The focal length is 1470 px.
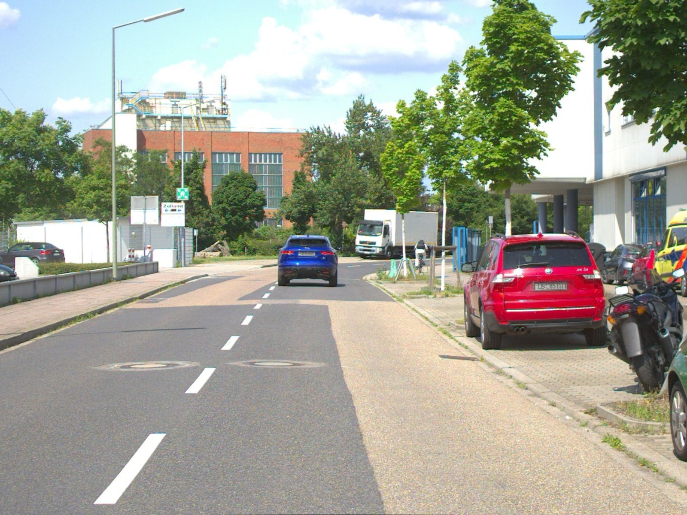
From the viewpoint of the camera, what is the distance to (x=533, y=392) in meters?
16.2

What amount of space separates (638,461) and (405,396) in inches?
180

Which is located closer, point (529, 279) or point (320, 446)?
point (320, 446)

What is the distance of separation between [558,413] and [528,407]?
476 millimetres

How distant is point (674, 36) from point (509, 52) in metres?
13.8

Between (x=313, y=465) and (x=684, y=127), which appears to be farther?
(x=684, y=127)

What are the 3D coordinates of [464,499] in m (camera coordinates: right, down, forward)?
(0.73, 1.45, 8.90)

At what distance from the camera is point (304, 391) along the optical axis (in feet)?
50.4

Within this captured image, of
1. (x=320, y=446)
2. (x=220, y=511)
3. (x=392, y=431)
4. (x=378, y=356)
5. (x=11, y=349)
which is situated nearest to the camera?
(x=220, y=511)

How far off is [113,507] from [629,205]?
180 feet

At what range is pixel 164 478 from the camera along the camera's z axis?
951cm

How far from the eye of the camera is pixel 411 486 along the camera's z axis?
939cm

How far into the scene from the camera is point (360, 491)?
29.7ft

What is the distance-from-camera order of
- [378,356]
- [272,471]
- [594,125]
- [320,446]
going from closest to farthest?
1. [272,471]
2. [320,446]
3. [378,356]
4. [594,125]

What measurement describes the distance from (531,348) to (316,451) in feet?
39.7

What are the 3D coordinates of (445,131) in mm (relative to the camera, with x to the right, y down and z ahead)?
(2734, -3359, 39650)

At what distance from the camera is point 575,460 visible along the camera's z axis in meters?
10.7

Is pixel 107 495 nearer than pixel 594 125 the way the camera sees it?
Yes

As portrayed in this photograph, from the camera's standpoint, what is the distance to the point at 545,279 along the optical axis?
2052 centimetres

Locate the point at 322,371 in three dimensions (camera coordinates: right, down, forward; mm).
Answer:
(-257, 1370, 17851)

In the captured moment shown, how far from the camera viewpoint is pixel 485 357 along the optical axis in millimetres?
21167

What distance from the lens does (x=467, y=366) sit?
765 inches

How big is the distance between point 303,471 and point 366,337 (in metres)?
14.4
